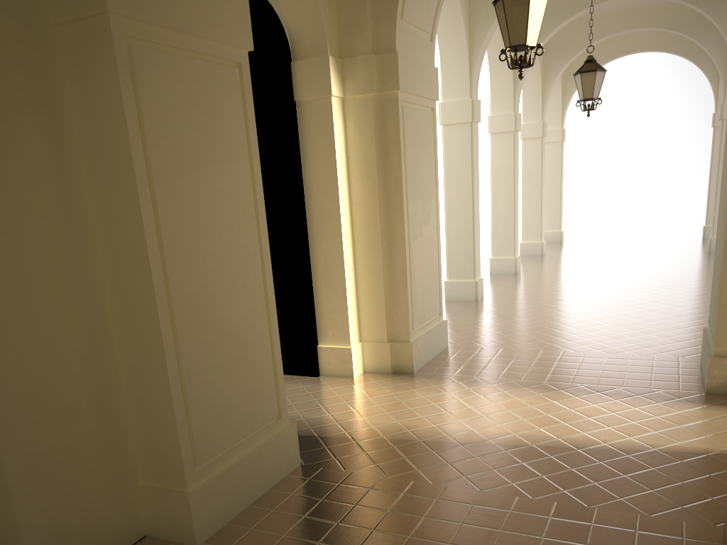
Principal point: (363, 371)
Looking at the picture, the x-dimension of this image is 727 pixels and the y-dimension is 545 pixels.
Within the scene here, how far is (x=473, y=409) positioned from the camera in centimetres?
701

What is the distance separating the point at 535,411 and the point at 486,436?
2.84 ft

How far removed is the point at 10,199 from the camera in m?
3.67

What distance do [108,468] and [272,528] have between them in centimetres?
130

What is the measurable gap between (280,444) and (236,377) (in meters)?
0.87

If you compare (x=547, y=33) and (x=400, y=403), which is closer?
(x=400, y=403)

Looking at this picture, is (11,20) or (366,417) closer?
(11,20)

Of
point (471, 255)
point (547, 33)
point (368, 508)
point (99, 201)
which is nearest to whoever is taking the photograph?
point (99, 201)

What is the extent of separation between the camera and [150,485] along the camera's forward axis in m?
4.73

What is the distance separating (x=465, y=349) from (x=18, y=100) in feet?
22.9

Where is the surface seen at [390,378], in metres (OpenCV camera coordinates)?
(0.36, 0.09, 8.34)

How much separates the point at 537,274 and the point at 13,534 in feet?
47.0

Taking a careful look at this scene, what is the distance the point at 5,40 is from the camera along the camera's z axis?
11.8 feet

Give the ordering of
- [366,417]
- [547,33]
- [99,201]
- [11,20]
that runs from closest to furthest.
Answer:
[11,20] < [99,201] < [366,417] < [547,33]

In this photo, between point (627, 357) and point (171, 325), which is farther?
point (627, 357)

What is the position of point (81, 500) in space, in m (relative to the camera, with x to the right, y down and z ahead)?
(-1.94, 0.89, 4.27)

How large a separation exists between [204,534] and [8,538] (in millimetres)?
1299

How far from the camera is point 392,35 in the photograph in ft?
24.2

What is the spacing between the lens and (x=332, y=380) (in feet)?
27.7

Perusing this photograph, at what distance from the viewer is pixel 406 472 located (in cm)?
558

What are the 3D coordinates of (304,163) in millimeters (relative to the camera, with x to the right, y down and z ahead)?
(-744, -2646, 7903)

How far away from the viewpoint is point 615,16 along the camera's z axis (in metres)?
17.2

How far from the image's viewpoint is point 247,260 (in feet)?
16.6
